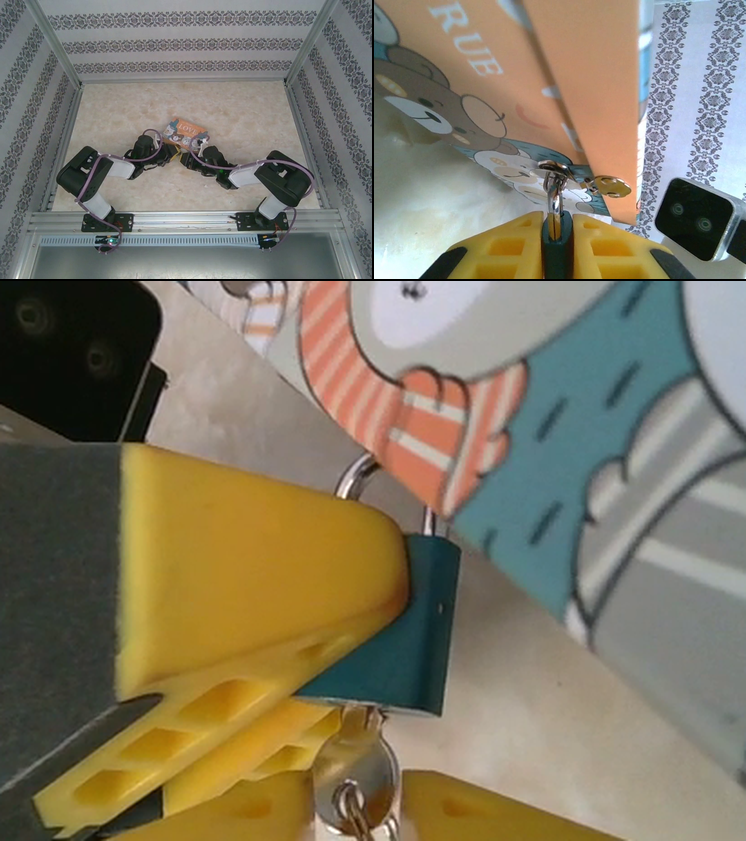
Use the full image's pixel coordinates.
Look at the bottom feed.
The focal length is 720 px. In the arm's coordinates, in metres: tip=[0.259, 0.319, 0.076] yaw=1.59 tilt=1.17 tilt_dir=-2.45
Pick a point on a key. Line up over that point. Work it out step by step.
Key: at (364, 769)
Where the gripper would land: (365, 805)
Offset right in the image ≈ -0.001 m
Offset up in the image ≈ 0.005 m
Image right, in the arm's axes = (cos(yaw), sin(yaw)) = (cos(1.59), sin(1.59)) = (-0.019, 1.000)
Image up, in the arm's axes = (-sin(yaw), cos(yaw)) = (-1.000, -0.019)
Move = offset right × image right + offset up × image up = -0.001 × (-0.019, 1.000) + 0.005 × (-1.000, -0.019) = (-0.005, -0.001) m
New position = tip + move = (0.259, 0.319) + (-0.005, -0.001) = (0.254, 0.318) m
Distance to move = √((-0.005)² + (-0.001)²) = 0.005 m
Lined up before the move (within 0.02 m)? 0.005 < 0.02, so yes
